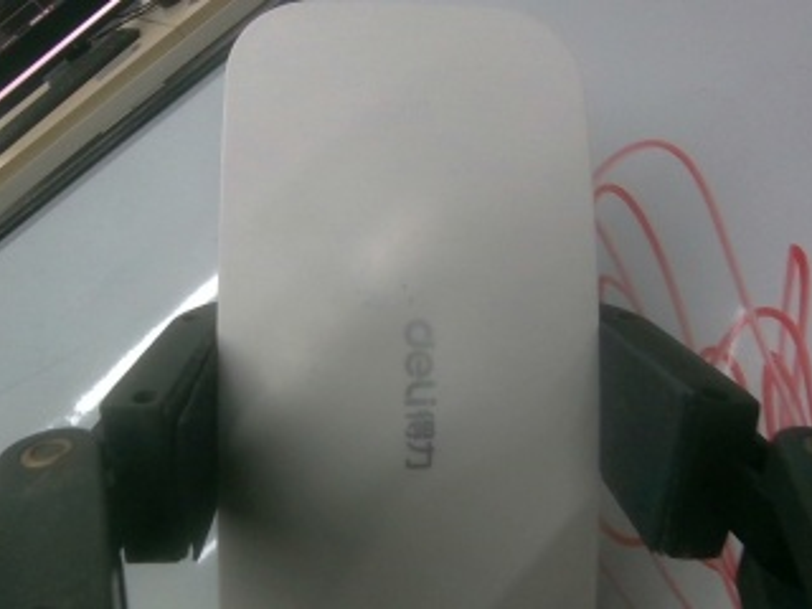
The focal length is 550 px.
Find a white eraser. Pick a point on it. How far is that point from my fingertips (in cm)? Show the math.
Where the fingertips would meet: at (397, 341), depth ≈ 11.4 cm
White eraser: at (366, 333), depth ≈ 8.7 cm
Forward = object depth - fingertip depth = 8.7 - 11.4 = -2.7 cm
Right of the fingertips ≈ -0.7 cm
Down from the fingertips ≈ -0.3 cm
Total distance = √(forward² + right² + down²) = √((-2.7)² + (-0.7)² + (-0.3)²) = 2.8 cm
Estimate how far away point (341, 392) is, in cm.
8.7
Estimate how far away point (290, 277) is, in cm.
8.7
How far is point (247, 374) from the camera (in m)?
0.087
